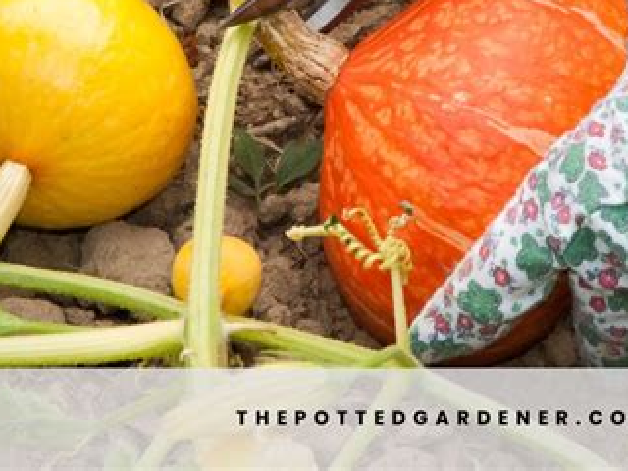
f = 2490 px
line length the thick green stem at <214, 205> to the small stone at <128, 254> ... 10 centimetres
